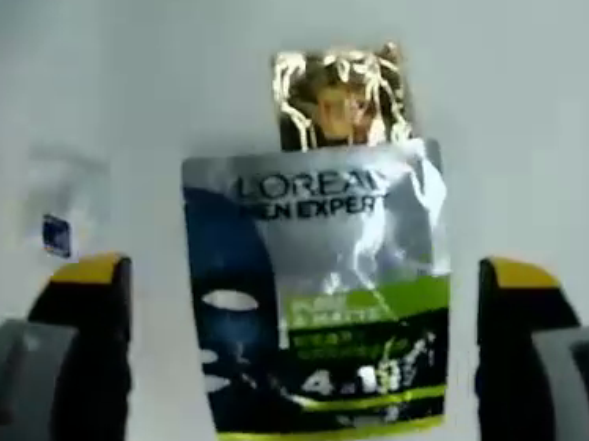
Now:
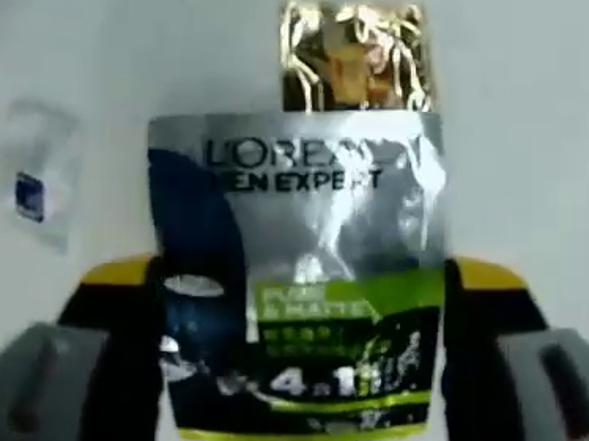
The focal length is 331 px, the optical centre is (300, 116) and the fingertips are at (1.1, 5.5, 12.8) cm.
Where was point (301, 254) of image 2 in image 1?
[323, 269]
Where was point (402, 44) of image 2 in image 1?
[382, 82]
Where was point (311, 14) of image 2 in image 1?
[298, 64]
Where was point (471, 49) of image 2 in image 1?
[450, 77]
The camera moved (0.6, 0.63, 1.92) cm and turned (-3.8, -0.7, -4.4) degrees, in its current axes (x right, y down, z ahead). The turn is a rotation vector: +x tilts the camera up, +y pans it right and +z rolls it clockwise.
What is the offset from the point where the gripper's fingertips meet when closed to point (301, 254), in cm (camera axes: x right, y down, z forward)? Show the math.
Same point in image 1: (323, 269)
Lens distortion: large, but it has little effect on this depth
With the camera's turn undone = (323, 269) rotated by (3.8, 0.7, 4.4) degrees = (316, 245)
Disparity in x = 316 − 301 = 15 px
Pixels from centre = 316 − 300 = 16 px
Depth = (focal length × move right − pixels from centre × move ahead) ÷ disparity = (331 × 0.6 − 16 × 1.92) ÷ 15 = (198.6 − 30.72) ÷ 15 = 167.88 ÷ 15 = 11.2 cm
Right of the camera ≈ 0.0 cm
Down from the camera ≈ 5.0 cm
From the fingertips = (right, down, depth) − fingertips = (0.0, 5.0, 11.2) − (1.1, 5.5, 12.8) = (-1.1, -0.5, -1.6) cm
Between the fingers? yes
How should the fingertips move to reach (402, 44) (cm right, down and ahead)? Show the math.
Same point in image 1: (382, 82)
Lens distortion: too large to triangulate
Estimated depth ≈ 13.4 cm
Right of the camera ≈ 4.3 cm
Down from the camera ≈ -3.0 cm
From the fingertips = (right, down, depth) − fingertips = (4.3, -3.0, 13.4) − (1.1, 5.5, 12.8) = (3.2, -8.5, 0.6) cm
Between the fingers? no
